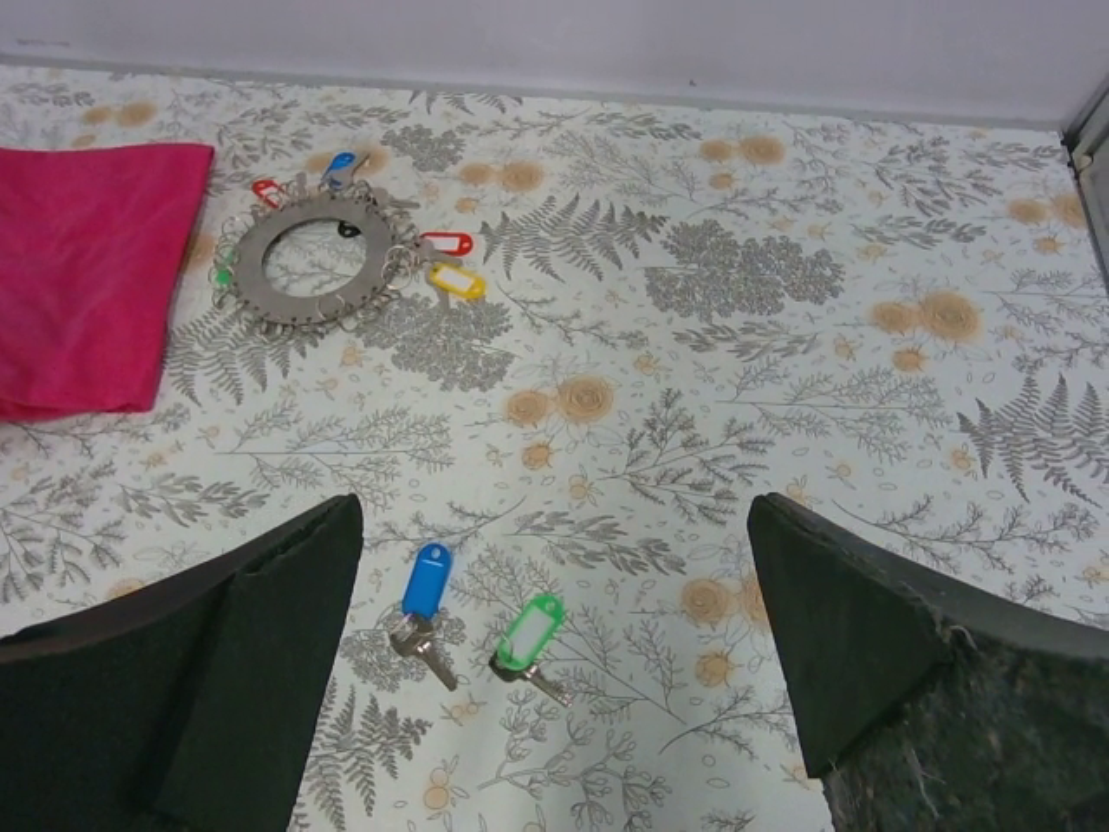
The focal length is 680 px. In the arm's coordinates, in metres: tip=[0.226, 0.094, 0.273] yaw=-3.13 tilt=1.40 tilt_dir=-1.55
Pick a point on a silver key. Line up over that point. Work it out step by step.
Silver key: pixel (418, 645)
Where the gripper would land: (588, 696)
Error right in the image ≈ -0.100 m
Error up in the image ≈ 0.028 m
Image right, in the arm's axes = (cos(yaw), sin(yaw)) = (cos(-3.13), sin(-3.13)) = (-1.000, -0.012)
Image up, in the arm's axes = (-sin(yaw), cos(yaw)) = (0.012, -1.000)
Move = error right × image right + error up × image up = -0.100 × (-1.000, -0.012) + 0.028 × (0.012, -1.000) = (0.100, -0.027) m
New position = tip + move = (0.226, 0.094) + (0.100, -0.027) = (0.326, 0.067) m
Distance to move = √(0.100² + (-0.027)²) = 0.104 m
Lined up before the move (within 0.02 m)? 0.104 ≥ 0.02, so no
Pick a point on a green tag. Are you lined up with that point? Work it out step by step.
Green tag: pixel (532, 628)
Where the gripper would land: (588, 696)
Error right in the image ≈ -0.033 m
Error up in the image ≈ 0.037 m
Image right, in the arm's axes = (cos(yaw), sin(yaw)) = (cos(-3.13), sin(-3.13)) = (-1.000, -0.012)
Image up, in the arm's axes = (-sin(yaw), cos(yaw)) = (0.012, -1.000)
Move = error right × image right + error up × image up = -0.033 × (-1.000, -0.012) + 0.037 × (0.012, -1.000) = (0.033, -0.037) m
New position = tip + move = (0.226, 0.094) + (0.033, -0.037) = (0.259, 0.057) m
Distance to move = √(0.033² + (-0.037)²) = 0.050 m
Lined up (within 0.02 m)? 0.050 ≥ 0.02, so no
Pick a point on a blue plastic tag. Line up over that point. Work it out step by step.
Blue plastic tag: pixel (425, 590)
Where the gripper would land: (588, 696)
Error right in the image ≈ -0.097 m
Error up in the image ≈ 0.059 m
Image right, in the arm's axes = (cos(yaw), sin(yaw)) = (cos(-3.13), sin(-3.13)) = (-1.000, -0.012)
Image up, in the arm's axes = (-sin(yaw), cos(yaw)) = (0.012, -1.000)
Move = error right × image right + error up × image up = -0.097 × (-1.000, -0.012) + 0.059 × (0.012, -1.000) = (0.098, -0.058) m
New position = tip + move = (0.226, 0.094) + (0.098, -0.058) = (0.324, 0.036) m
Distance to move = √(0.098² + (-0.058)²) = 0.114 m
Lined up before the move (within 0.02 m)? 0.114 ≥ 0.02, so no
